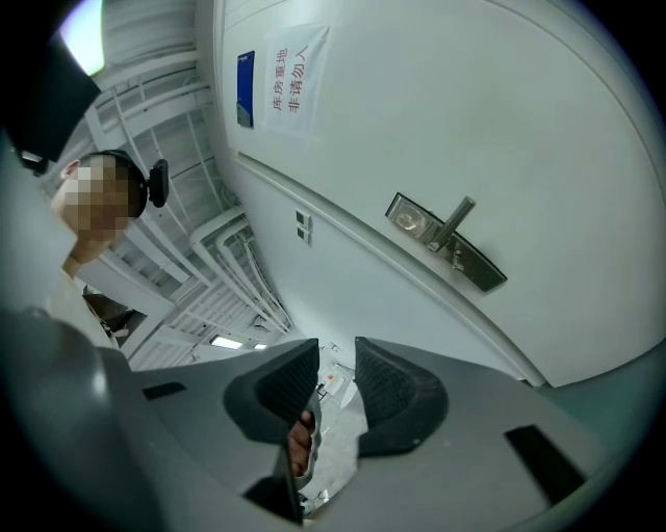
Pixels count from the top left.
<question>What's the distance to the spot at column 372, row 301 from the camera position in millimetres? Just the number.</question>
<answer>837</answer>
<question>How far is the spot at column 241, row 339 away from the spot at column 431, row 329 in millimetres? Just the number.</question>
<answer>3897</answer>
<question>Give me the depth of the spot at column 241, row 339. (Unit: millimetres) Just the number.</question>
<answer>3127</answer>
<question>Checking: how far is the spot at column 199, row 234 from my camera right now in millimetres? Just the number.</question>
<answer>1001</answer>
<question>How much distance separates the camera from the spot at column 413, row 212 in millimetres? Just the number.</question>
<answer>350</answer>
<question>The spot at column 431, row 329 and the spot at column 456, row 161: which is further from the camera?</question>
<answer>spot at column 431, row 329</answer>
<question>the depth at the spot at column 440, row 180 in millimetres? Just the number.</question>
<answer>276</answer>
